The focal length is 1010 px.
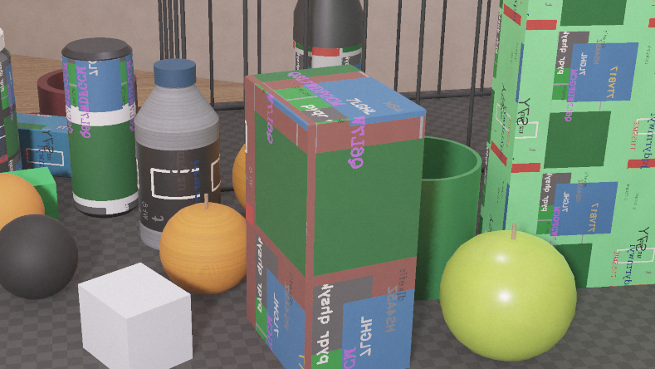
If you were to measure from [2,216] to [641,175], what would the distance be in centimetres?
43.6

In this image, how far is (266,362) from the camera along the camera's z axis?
2.017ft

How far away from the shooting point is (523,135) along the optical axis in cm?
65.8

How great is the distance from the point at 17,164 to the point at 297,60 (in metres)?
0.25

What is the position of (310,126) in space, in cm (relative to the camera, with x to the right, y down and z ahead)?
(-0.9, -3.0, 52.2)

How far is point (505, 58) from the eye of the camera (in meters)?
0.67

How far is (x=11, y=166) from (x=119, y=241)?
0.391 feet

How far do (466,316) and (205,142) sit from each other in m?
0.24

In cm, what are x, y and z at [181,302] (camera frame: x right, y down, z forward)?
(-8.6, 7.0, 59.7)

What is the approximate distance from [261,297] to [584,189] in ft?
0.75

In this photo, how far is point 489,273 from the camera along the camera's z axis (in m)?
0.59

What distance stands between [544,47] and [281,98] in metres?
0.18

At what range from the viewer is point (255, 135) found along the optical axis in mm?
596

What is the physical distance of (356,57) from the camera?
86.2 cm

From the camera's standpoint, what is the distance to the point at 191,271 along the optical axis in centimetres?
66.0

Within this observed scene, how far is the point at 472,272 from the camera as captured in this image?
1.950ft

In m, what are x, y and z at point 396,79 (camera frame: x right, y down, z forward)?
(0.073, -0.111, 1.078)

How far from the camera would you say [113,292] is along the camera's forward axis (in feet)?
1.97
